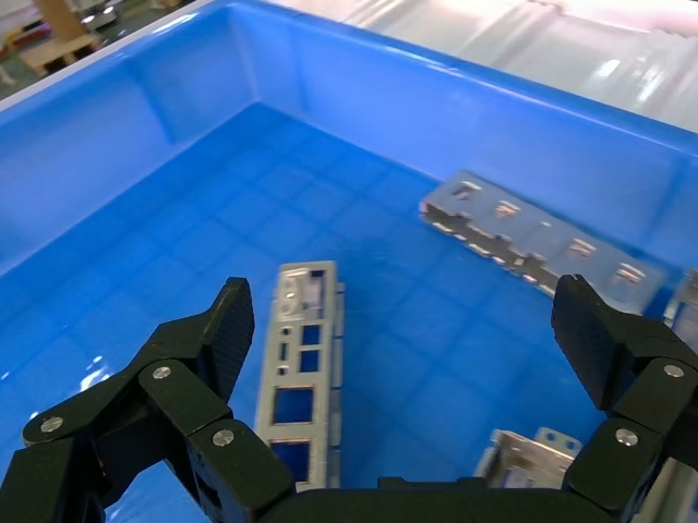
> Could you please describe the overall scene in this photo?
A black two-fingered gripper is reaching into a blue plastic bin with a grid-patterned floor. Several silvery metal parts with cut-out openings lie spread out inside it. Beyond the bin's rim there is a pale, shiny ridged surface, with a cluttered background at the upper left.
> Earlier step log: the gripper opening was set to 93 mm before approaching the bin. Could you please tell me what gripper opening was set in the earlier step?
The gripper opening was set to 93 mm.
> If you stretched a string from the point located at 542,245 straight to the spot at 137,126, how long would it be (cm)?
approx. 27 centimetres
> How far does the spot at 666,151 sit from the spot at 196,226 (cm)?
approx. 26 centimetres
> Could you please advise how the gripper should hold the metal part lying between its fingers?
Gently, across its narrow sides.
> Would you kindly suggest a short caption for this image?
Robot gripper above metal parts in a bin
